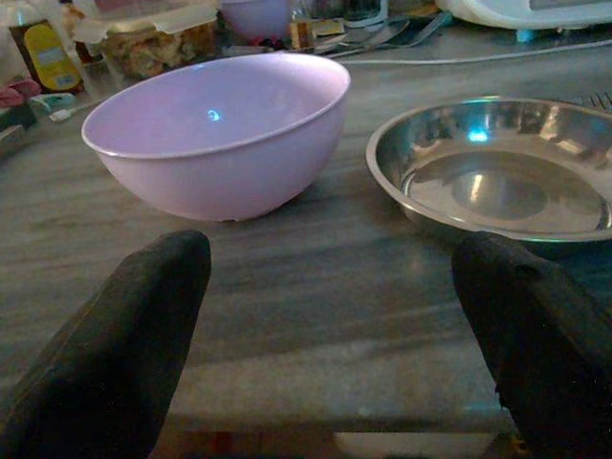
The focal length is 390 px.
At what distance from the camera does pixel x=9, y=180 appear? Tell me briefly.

The estimated depth of pixel x=9, y=180 from the camera is 0.313 m.

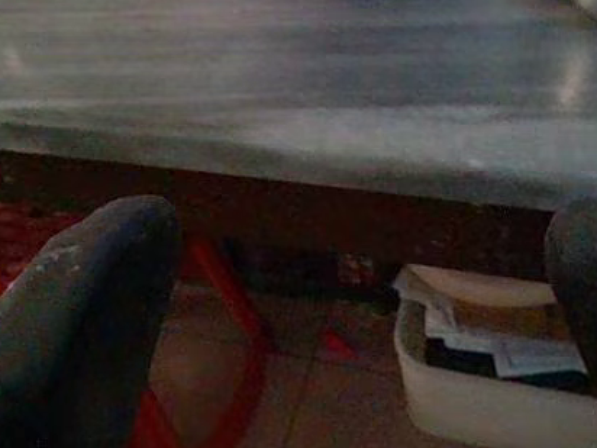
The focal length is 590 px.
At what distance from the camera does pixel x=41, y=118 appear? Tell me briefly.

The estimated depth of pixel x=41, y=118 from the camera is 0.229 m.

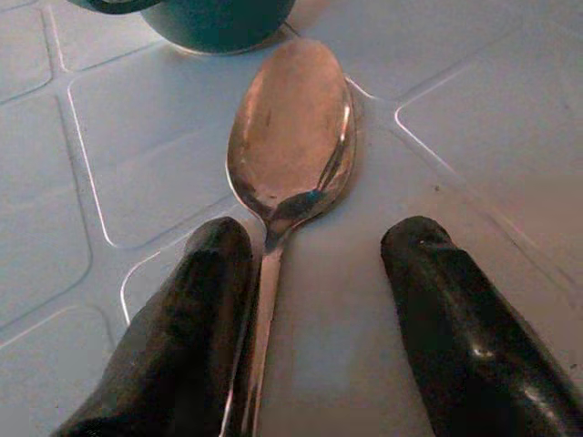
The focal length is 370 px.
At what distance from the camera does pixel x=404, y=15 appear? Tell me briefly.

The estimated depth of pixel x=404, y=15 from the camera is 0.165 m.

